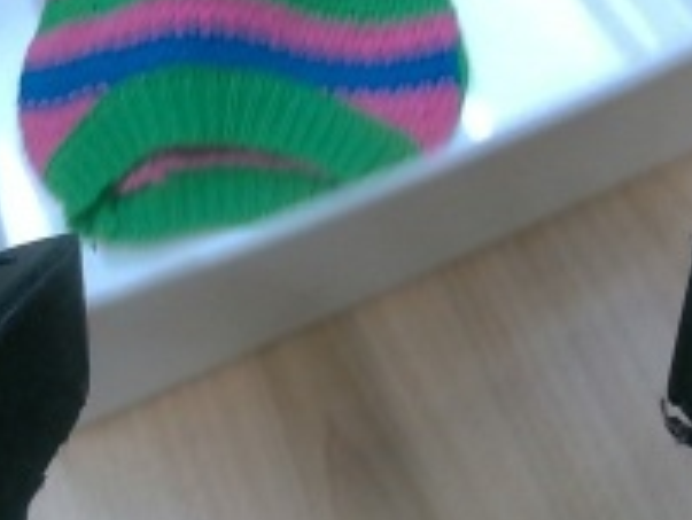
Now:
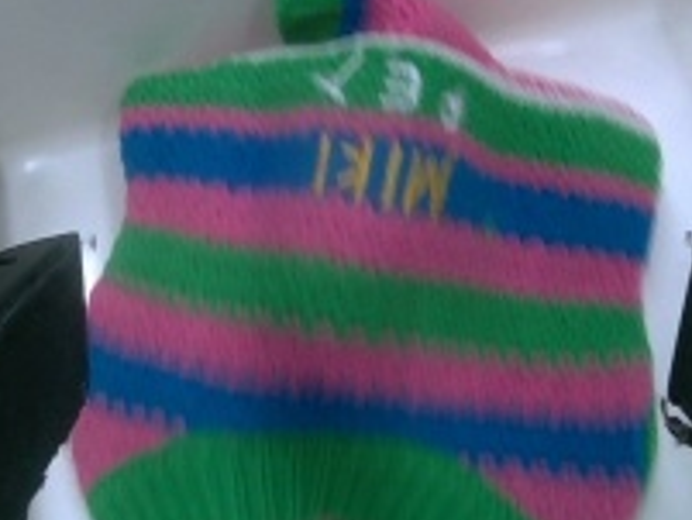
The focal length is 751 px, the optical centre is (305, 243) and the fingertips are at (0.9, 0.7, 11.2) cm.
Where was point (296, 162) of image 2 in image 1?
out of view
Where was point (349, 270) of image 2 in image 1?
out of view
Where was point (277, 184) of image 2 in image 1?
out of view
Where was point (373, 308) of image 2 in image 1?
out of view
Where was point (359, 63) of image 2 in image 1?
out of view
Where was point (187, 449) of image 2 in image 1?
[112, 99]
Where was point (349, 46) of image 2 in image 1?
out of view
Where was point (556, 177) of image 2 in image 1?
out of view
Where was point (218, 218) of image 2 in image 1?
out of view
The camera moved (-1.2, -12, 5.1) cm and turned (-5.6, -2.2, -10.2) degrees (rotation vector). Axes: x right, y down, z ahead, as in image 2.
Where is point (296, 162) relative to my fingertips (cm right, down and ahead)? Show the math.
In image 1: out of view, so can't triangulate
Depth by eye ≈ 17.3 cm
Right of the camera = (x − centre x) × depth ÷ focal length = (296 − 305) × 17.3 ÷ 751 = -0.2 cm
Down from the camera = (y − centre y) × depth ÷ focal length = (162 − 243) × 17.3 ÷ 751 = -1.9 cm
Offset = (right, down, depth) − fingertips = (-0.2, -1.9, 17.3) − (0.9, 0.7, 11.2) = (-1.1, -2.6, 6.1) cm
Is that point where the fingertips would close? no
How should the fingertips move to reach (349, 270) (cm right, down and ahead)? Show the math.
In image 1: out of view, so can't triangulate
Depth by eye ≈ 16.7 cm
Right of the camera = (x − centre x) × depth ÷ focal length = (349 − 305) × 16.7 ÷ 751 = 1.0 cm
Down from the camera = (y − centre y) × depth ÷ focal length = (270 − 243) × 16.7 ÷ 751 = 0.6 cm
Offset = (right, down, depth) − fingertips = (1.0, 0.6, 16.7) − (0.9, 0.7, 11.2) = (0.1, -0.1, 5.5) cm
Is that point where the fingertips would close? no
